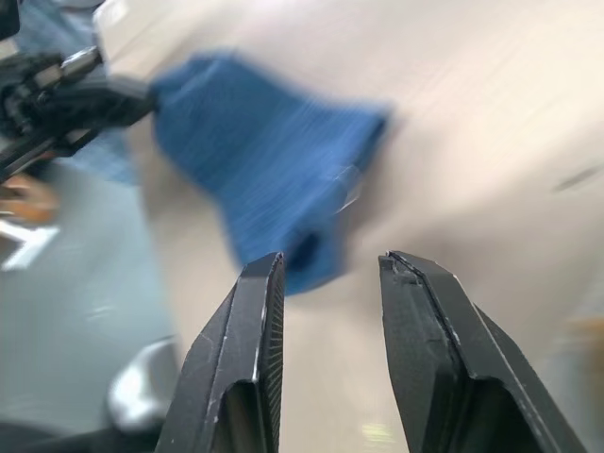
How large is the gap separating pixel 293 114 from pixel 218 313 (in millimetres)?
152

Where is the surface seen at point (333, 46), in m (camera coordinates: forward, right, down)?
(0.225, 0.022, -0.109)

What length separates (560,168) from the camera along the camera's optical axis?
13.4 cm

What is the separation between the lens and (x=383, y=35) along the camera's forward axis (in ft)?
0.678

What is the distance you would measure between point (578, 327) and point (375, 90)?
138 mm

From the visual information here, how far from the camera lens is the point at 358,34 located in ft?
0.715

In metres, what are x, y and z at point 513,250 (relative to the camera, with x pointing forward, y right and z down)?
(0.129, 0.076, 0.008)

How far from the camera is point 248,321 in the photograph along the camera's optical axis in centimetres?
6.8

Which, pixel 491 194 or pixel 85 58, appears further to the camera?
pixel 85 58

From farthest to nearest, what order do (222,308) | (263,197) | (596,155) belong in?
1. (263,197)
2. (596,155)
3. (222,308)

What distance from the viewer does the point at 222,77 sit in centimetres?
21.5

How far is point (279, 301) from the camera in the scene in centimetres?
8.5

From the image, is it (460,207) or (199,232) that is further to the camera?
(199,232)

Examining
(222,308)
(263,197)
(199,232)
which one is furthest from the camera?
(199,232)

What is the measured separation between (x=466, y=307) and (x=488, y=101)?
0.408ft

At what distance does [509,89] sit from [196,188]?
177 mm

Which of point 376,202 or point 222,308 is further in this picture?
point 376,202

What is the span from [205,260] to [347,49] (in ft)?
0.481

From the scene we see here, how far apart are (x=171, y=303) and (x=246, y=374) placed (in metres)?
0.158

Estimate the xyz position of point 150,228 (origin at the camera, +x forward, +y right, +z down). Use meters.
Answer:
(0.242, -0.095, 0.002)

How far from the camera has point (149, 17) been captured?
15.86 inches

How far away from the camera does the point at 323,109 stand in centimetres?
19.1

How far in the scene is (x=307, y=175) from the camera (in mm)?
157
